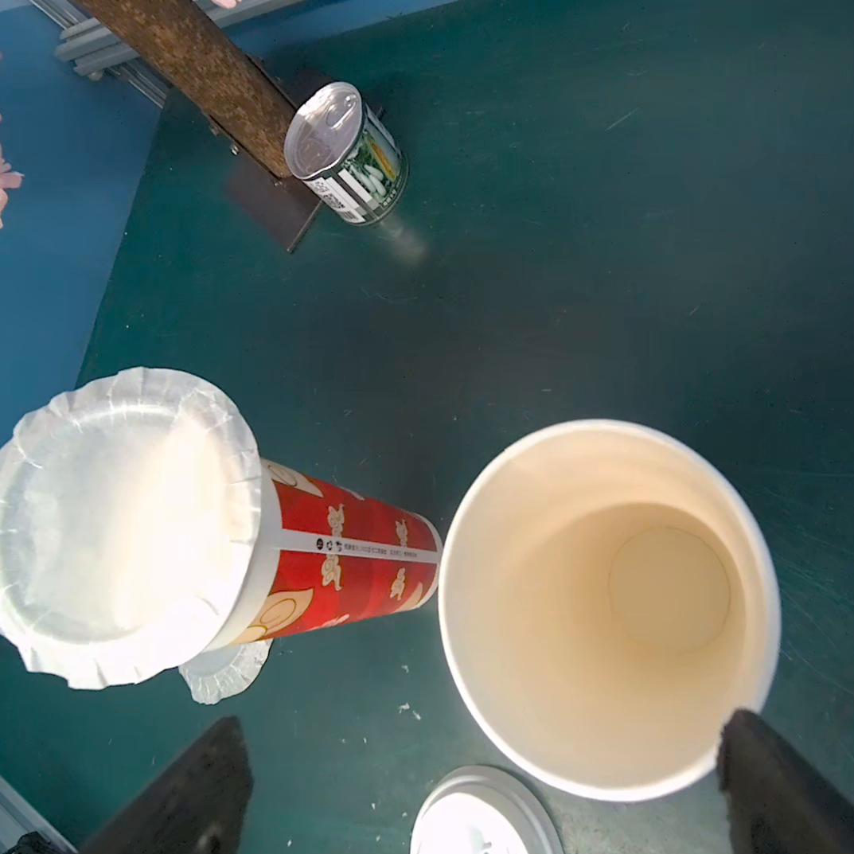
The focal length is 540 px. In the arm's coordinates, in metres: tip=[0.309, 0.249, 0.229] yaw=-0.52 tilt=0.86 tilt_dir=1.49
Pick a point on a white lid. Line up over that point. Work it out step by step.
White lid: pixel (484, 853)
Going straight down, the gripper lands at: (656, 670)
Offset right in the image ≈ -0.094 m
Offset up in the image ≈ -0.089 m
Image right, in the arm's axes = (cos(yaw), sin(yaw)) = (cos(-0.52), sin(-0.52)) = (0.868, -0.497)
Image up, in the arm's axes = (-sin(yaw), cos(yaw)) = (0.497, 0.868)
Move = offset right * image right + offset up * image up = -0.094 * (0.868, -0.497) + (-0.089) * (0.497, 0.868) = (-0.126, -0.031) m
Goal = tip + move = (0.309, 0.249) + (-0.126, -0.031) = (0.183, 0.218) m
Length of the move = sqrt((-0.126)^2 + (-0.031)^2) = 0.130 m
Lined up before the move (within 0.02 m)? 0.130 >= 0.02, so no
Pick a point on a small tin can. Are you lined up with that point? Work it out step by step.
Small tin can: pixel (341, 147)
Going straight down, the gripper lands at: (656, 670)
Offset right in the image ≈ -0.184 m
Offset up in the image ≈ 0.331 m
Image right, in the arm's axes = (cos(yaw), sin(yaw)) = (cos(-0.52), sin(-0.52)) = (0.868, -0.497)
Image up, in the arm's axes = (-sin(yaw), cos(yaw)) = (0.497, 0.868)
Move = offset right * image right + offset up * image up = -0.184 * (0.868, -0.497) + 0.331 * (0.497, 0.868) = (0.005, 0.379) m
Goal = tip + move = (0.309, 0.249) + (0.005, 0.379) = (0.314, 0.628) m
Length of the move = sqrt(0.005^2 + 0.379^2) = 0.379 m
Lined up (within 0.02 m)? 0.379 >= 0.02, so no
